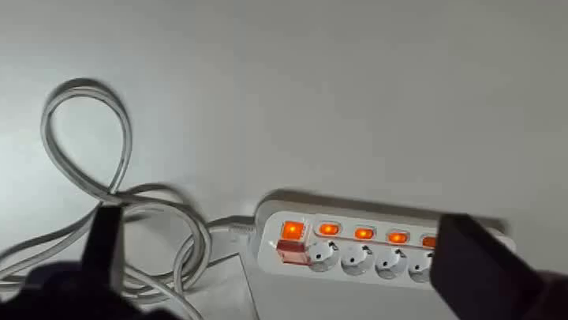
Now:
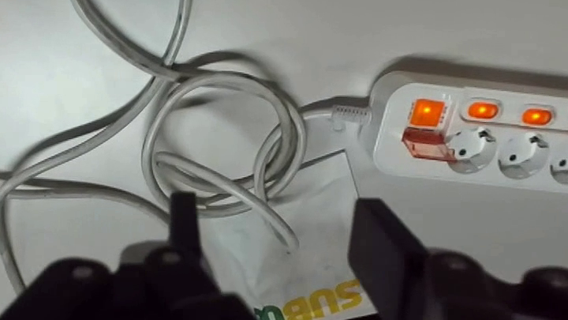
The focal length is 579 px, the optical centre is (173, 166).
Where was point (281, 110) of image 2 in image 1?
[193, 226]
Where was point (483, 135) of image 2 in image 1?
[331, 245]
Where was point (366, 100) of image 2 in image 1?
[252, 219]
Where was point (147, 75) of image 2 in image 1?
[96, 200]
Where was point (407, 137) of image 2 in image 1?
[279, 246]
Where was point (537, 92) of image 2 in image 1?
[364, 216]
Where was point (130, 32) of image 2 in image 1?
[86, 170]
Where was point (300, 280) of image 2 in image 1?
out of view
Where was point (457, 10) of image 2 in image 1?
[311, 160]
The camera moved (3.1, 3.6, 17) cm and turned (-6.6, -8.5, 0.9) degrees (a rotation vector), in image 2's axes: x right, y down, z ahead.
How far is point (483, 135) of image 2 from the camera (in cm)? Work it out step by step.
Same point in image 1: (331, 245)
Lens distortion: small
Corrected for the turn = (331, 245) rotated by (6.6, 8.5, -0.9) degrees = (427, 177)
Disparity in x = 427 - 483 = -56 px
Pixels from centre = 427 - 173 = 254 px
Depth = (focal length * move right - pixels from centre * move ahead) / disparity = (579 * 3.1 - 254 * 17) / (-56) = (1794.9 - 4318) / (-56) = -2523.1 / (-56) = 45.1 cm
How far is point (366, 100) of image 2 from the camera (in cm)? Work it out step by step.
Same point in image 1: (252, 219)
Lens distortion: small
Corrected for the turn = (252, 219) rotated by (6.6, 8.5, -0.9) degrees = (342, 151)
Disparity in y = 151 - 100 = 51 px
Pixels from centre = 151 - 166 = -15 px
Depth = (focal length * move down - pixels from centre * move ahead) / disparity = (579 * 3.6 - (-15) * 17) / 51 = (2084.4 - (-255)) / 51 = 2339.4 / 51 = 45.9 cm
